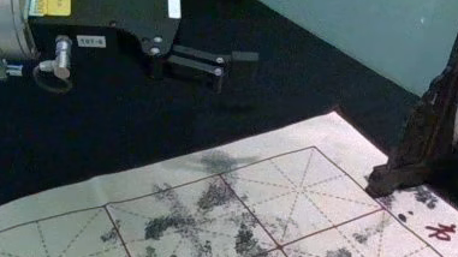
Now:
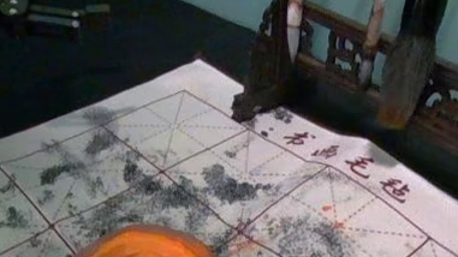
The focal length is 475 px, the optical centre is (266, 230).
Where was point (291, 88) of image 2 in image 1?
[442, 166]
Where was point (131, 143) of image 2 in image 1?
[249, 203]
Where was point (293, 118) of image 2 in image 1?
[438, 203]
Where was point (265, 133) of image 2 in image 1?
[403, 217]
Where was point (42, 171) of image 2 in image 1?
[149, 221]
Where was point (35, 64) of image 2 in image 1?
[161, 92]
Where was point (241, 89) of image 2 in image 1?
[382, 159]
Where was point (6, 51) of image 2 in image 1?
[136, 73]
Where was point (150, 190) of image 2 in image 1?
out of view
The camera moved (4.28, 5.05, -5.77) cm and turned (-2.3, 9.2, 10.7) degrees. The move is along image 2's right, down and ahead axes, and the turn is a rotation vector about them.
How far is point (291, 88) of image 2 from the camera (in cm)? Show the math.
Same point in image 1: (442, 166)
Lens distortion: small
Corrected for the turn = (442, 166) rotated by (2.3, -9.2, -10.7) degrees = (345, 126)
Shift in x = 345 - 291 = 54 px
Pixels from centre = 345 - 266 = 79 px
Depth = (focal length * move right - pixels from centre * move ahead) / shift = (475 * 4.28 - 79 * (-5.77)) / 54 = (2033 - (-455.83)) / 54 = 2488.83 / 54 = 46.1 cm
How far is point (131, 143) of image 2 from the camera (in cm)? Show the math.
Same point in image 1: (249, 203)
Lens distortion: small
Corrected for the turn = (249, 203) rotated by (2.3, -9.2, -10.7) degrees = (165, 194)
Shift in y = 194 - 143 = 51 px
Pixels from centre = 194 - 230 = -36 px
Depth = (focal length * move down - pixels from centre * move ahead) / shift = (475 * 5.05 - (-36) * (-5.77)) / 51 = (2398.75 - 207.72) / 51 = 2191.03 / 51 = 43.0 cm
